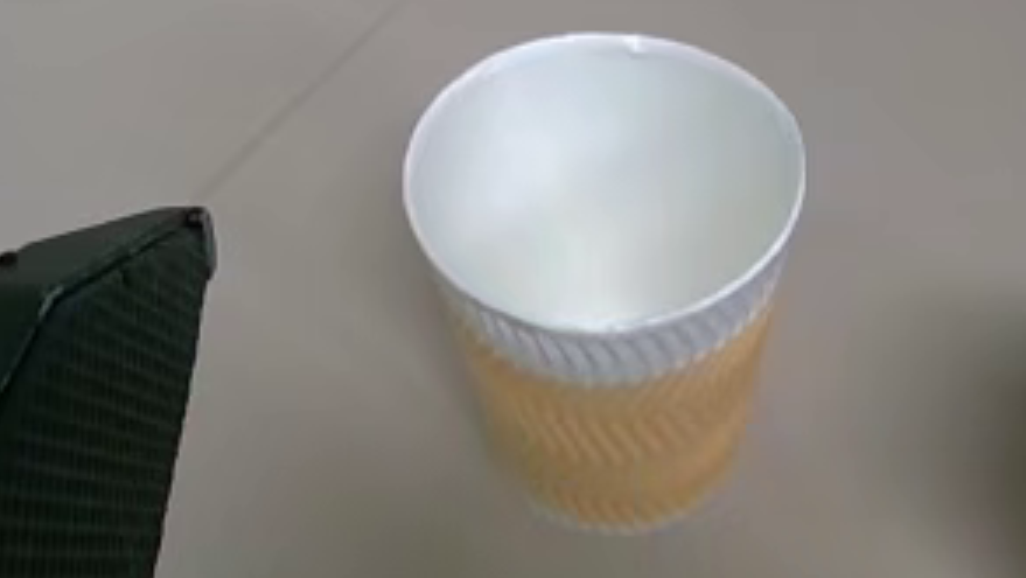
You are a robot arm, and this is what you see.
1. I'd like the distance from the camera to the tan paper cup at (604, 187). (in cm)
Depth: 27.6 centimeters.
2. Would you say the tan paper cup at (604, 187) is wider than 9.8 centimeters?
no
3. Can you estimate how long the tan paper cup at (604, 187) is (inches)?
I'd say 3.6 inches.
